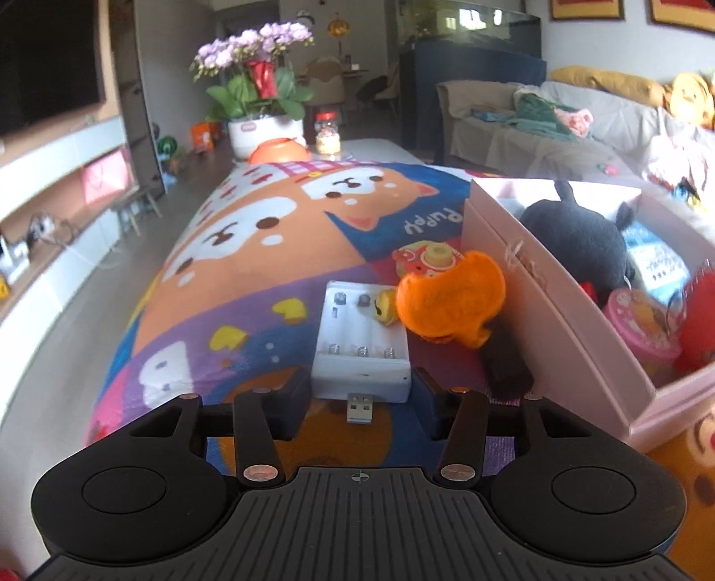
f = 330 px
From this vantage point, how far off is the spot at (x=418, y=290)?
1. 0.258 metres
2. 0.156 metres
2
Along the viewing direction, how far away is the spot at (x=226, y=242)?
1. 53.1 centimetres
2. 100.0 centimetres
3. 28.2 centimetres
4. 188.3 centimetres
3
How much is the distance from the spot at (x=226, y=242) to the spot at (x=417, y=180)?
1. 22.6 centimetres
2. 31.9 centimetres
1
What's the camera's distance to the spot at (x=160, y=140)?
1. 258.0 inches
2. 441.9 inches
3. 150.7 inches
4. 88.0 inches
4
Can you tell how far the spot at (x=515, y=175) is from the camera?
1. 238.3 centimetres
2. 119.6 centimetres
2
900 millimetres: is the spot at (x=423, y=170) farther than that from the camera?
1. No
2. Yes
1
